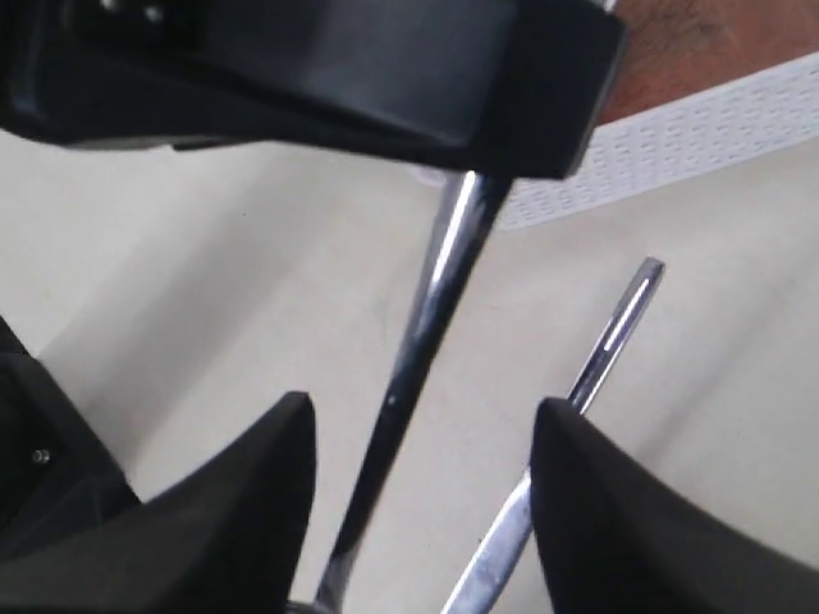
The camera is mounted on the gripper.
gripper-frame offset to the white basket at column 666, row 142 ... 106 mm right, 36 mm up, 163 mm forward
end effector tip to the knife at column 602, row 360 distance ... 197 mm
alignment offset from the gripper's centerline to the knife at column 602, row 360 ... 91 mm right, 64 mm down
